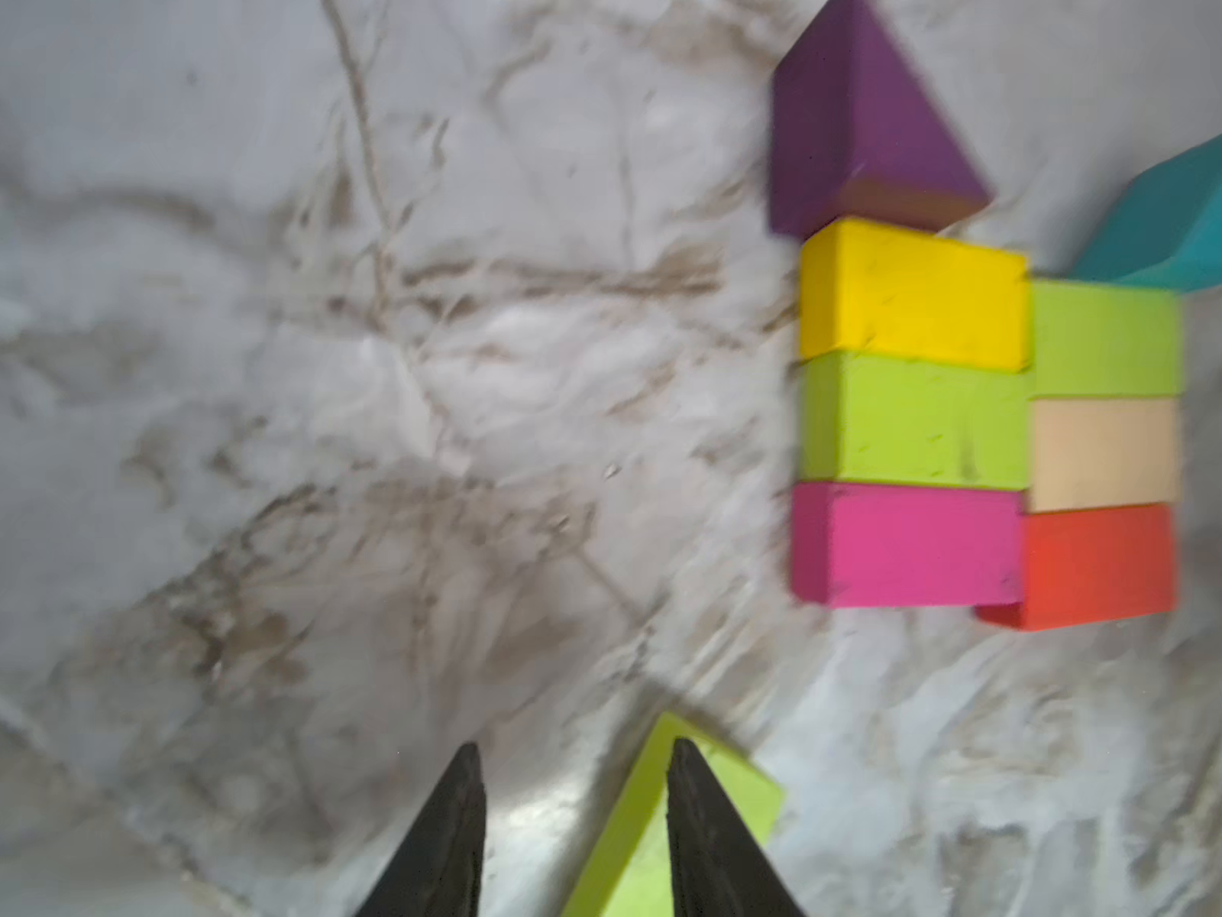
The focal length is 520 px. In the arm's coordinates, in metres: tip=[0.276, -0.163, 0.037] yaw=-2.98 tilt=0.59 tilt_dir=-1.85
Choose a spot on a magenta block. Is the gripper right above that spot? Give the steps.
Magenta block: at (886, 545)
Spot straight below the gripper: (546, 716)
Error right in the image ≈ 0.080 m
Error up in the image ≈ 0.036 m
Image right, in the arm's axes = (cos(yaw), sin(yaw)) = (cos(-2.98), sin(-2.98)) = (-0.987, -0.161)
Image up, in the arm's axes = (-sin(yaw), cos(yaw)) = (0.161, -0.987)
Move = error right · image right + error up · image up = 0.080 · (-0.987, -0.161) + 0.036 · (0.161, -0.987) = (-0.073, -0.048) m
Goal = tip + move = (0.276, -0.163) + (-0.073, -0.048) = (0.203, -0.211) m
Distance to move = √((-0.073)² + (-0.048)²) = 0.087 m
Lined up (within 0.02 m)? 0.087 ≥ 0.02, so no
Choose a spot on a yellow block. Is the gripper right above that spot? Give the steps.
Yellow block: at (906, 294)
Spot straight below the gripper: (546, 716)
Error right in the image ≈ 0.087 m
Error up in the image ≈ 0.094 m
Image right, in the arm's axes = (cos(yaw), sin(yaw)) = (cos(-2.98), sin(-2.98)) = (-0.987, -0.161)
Image up, in the arm's axes = (-sin(yaw), cos(yaw)) = (0.161, -0.987)
Move = error right · image right + error up · image up = 0.087 · (-0.987, -0.161) + 0.094 · (0.161, -0.987) = (-0.071, -0.107) m
Goal = tip + move = (0.276, -0.163) + (-0.071, -0.107) = (0.205, -0.270) m
Distance to move = √((-0.071)² + (-0.107)²) = 0.128 m
Lined up (within 0.02 m)? 0.128 ≥ 0.02, so no
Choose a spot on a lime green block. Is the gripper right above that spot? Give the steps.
Lime green block: at (901, 422)
Spot straight below the gripper: (546, 716)
Error right in the image ≈ 0.085 m
Error up in the image ≈ 0.064 m
Image right, in the arm's axes = (cos(yaw), sin(yaw)) = (cos(-2.98), sin(-2.98)) = (-0.987, -0.161)
Image up, in the arm's axes = (-sin(yaw), cos(yaw)) = (0.161, -0.987)
Move = error right · image right + error up · image up = 0.085 · (-0.987, -0.161) + 0.064 · (0.161, -0.987) = (-0.074, -0.077) m
Goal = tip + move = (0.276, -0.163) + (-0.074, -0.077) = (0.202, -0.240) m
Distance to move = √((-0.074)² + (-0.077)²) = 0.107 m
Lined up (within 0.02 m)? 0.107 ≥ 0.02, so no
